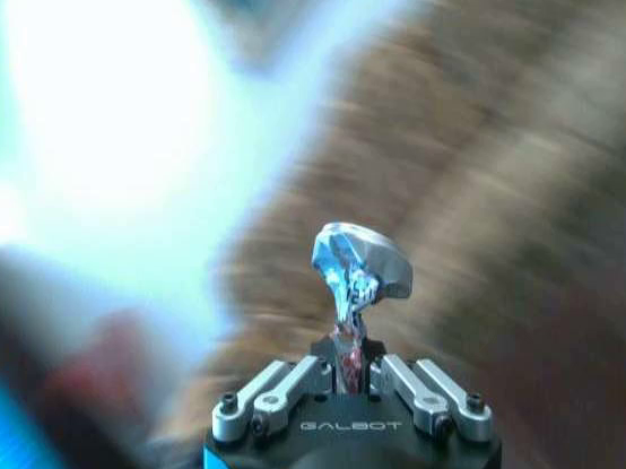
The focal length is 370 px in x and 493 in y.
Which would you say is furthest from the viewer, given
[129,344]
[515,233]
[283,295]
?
[129,344]

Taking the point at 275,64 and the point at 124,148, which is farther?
the point at 124,148

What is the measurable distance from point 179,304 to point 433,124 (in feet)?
3.579

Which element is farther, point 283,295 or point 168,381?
point 168,381

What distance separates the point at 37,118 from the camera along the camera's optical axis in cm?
142.5

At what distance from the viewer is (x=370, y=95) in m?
0.980

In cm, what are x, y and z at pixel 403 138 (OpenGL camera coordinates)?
(24.2, 19.2, -97.4)

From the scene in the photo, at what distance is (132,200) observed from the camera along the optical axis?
141.5cm

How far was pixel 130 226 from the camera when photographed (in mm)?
1437

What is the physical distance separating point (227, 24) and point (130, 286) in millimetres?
871

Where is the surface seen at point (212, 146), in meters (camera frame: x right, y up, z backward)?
(-0.353, 0.234, -1.304)

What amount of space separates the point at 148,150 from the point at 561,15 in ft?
4.298

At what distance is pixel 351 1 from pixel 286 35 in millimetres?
221

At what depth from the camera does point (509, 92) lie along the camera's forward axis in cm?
91.7

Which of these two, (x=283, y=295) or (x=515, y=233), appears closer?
(x=515, y=233)

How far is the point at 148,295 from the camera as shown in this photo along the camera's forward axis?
1.495m

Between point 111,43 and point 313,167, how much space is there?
2.756ft

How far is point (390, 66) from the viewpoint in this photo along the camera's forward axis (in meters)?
0.967

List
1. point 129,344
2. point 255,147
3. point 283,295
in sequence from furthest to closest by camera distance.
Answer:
point 129,344 → point 255,147 → point 283,295

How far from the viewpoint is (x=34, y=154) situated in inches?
57.59

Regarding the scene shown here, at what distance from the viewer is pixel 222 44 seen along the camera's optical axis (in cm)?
121.7

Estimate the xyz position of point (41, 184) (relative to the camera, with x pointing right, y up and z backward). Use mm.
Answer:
(-1091, 150, -1483)

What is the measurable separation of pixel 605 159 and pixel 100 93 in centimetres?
150.9
